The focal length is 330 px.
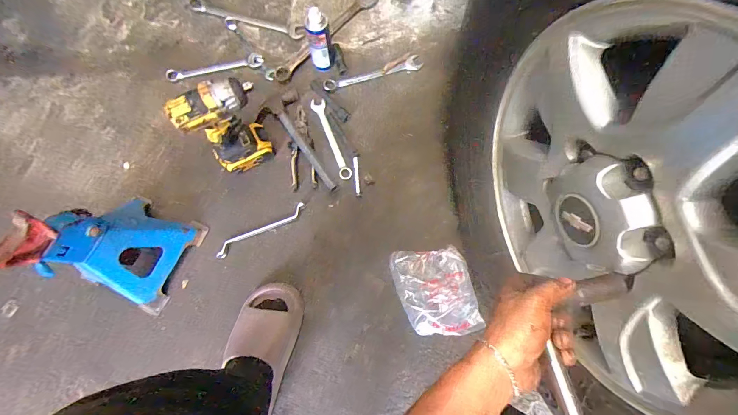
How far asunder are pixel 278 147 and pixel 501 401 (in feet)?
2.10

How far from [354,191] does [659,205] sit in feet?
1.73

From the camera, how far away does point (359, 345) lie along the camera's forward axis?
2.185 ft

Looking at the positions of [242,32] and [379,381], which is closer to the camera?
[379,381]

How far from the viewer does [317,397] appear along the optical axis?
0.64 m

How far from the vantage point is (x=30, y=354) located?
66.1 cm

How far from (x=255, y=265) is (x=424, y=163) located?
434 millimetres

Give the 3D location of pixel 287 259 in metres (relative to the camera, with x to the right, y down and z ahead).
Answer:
(-0.174, 0.112, 0.709)

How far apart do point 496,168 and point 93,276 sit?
30.75 inches

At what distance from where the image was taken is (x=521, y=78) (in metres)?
0.45

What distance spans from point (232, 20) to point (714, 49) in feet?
3.08

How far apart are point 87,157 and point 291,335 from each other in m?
0.70

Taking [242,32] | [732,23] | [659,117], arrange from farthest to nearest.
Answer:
[242,32] > [659,117] > [732,23]

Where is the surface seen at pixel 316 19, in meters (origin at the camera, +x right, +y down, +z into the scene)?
(-0.109, -0.392, 0.693)

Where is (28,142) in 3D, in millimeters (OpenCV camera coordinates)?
(-779, -149, 759)

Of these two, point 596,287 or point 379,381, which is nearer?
point 596,287

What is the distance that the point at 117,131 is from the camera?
0.85 meters

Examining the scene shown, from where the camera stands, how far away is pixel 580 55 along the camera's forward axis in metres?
0.35

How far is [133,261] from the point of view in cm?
65.1

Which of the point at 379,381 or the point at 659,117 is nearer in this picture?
the point at 659,117

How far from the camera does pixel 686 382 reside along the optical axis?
1.058 ft

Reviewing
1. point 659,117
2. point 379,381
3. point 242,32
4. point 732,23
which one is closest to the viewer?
point 732,23

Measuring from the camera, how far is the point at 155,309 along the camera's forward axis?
685mm
